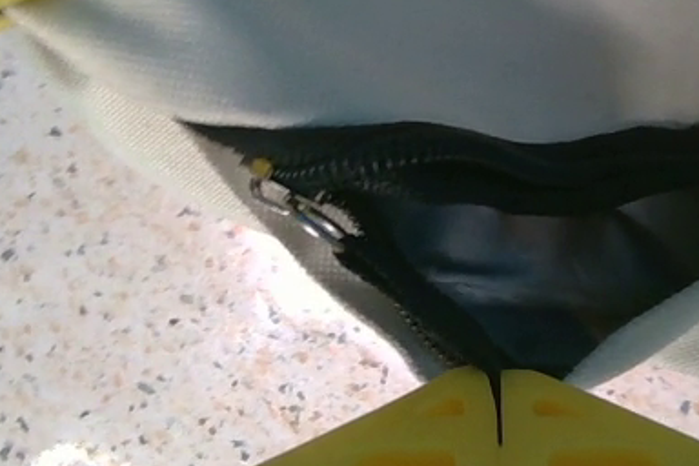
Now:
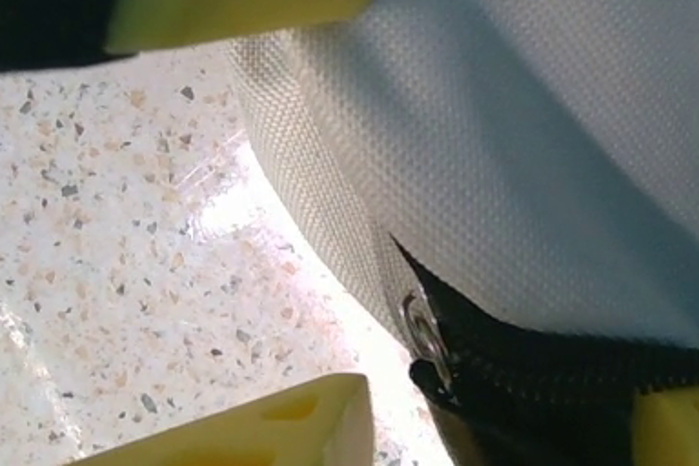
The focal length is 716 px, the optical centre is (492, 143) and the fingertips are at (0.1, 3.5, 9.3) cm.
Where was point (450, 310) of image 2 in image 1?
[254, 150]
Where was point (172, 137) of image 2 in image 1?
[61, 172]
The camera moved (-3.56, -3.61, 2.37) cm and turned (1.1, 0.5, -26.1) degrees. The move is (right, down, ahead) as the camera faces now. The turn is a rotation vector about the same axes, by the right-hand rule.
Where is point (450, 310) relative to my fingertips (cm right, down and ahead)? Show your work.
In image 1: (254, 150)
Lens distortion: small
Without the rotation = (254, 150) rotated by (-1.1, -0.5, 26.1) degrees = (266, 56)
Disparity in y = 56 - 310 = -254 px
Pixels from centre = 56 - 143 = -87 px
Depth = (focal length × move down - pixels from centre × move ahead) / disparity = (716 × (-3.61) - (-87) × 2.37) / (-254) = (-2584.76 - (-206.19)) / (-254) = -2378.57 / (-254) = 9.4 cm
Right of the camera = (x - centre x) × depth / focal length = (450 - 492) × 9.4 / 716 = -0.6 cm
Down from the camera = (y - centre y) × depth / focal length = (310 - 143) × 9.4 / 716 = 2.2 cm
From the fingertips = (right, down, depth) - fingertips = (-0.6, 2.2, 9.4) - (0.1, 3.5, 9.3) = (-0.7, -1.3, 0.1) cm
Between the fingers? maybe
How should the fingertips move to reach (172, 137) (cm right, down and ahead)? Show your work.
In image 1: (61, 172)
Lens distortion: small
Without the rotation = (61, 172) rotated by (-1.1, -0.5, 26.1) degrees = (82, -9)
Disparity in y = -9 - 137 = -146 px
Pixels from centre = -9 - 143 = -152 px
Depth = (focal length × move down - pixels from centre × move ahead) / disparity = (716 × (-3.61) - (-152) × 2.37) / (-146) = (-2584.76 - (-360.24)) / (-146) = -2224.52 / (-146) = 15.2 cm
Right of the camera = (x - centre x) × depth / focal length = (172 - 492) × 15.2 / 716 = -6.8 cm
Down from the camera = (y - centre y) × depth / focal length = (137 - 143) × 15.2 / 716 = -0.1 cm
From the fingertips = (right, down, depth) - fingertips = (-6.8, -0.1, 15.2) - (0.1, 3.5, 9.3) = (-6.9, -3.6, 5.9) cm
Between the fingers? no
